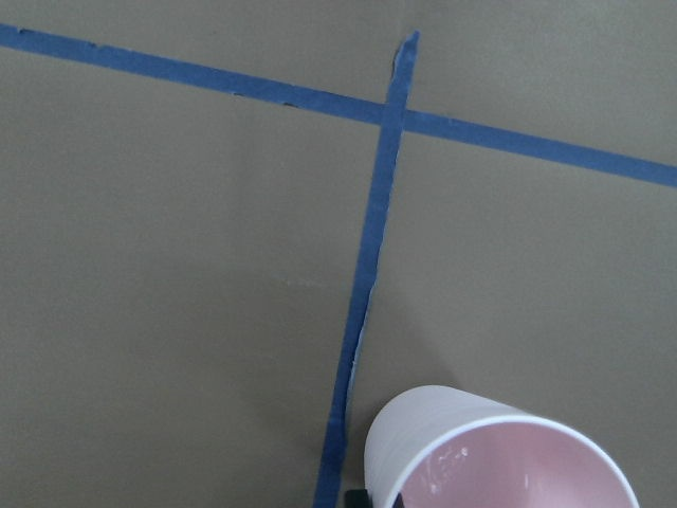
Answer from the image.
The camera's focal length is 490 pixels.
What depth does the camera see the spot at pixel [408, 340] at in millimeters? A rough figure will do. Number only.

216

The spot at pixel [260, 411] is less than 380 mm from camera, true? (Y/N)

Y

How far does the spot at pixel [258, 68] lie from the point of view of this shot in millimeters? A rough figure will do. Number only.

220

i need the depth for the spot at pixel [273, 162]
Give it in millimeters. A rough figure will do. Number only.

217

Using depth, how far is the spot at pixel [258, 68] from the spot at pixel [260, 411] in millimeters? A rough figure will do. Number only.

150

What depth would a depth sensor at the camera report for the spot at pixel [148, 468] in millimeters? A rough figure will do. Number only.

203

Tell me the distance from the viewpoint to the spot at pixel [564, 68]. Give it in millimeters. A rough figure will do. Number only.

233

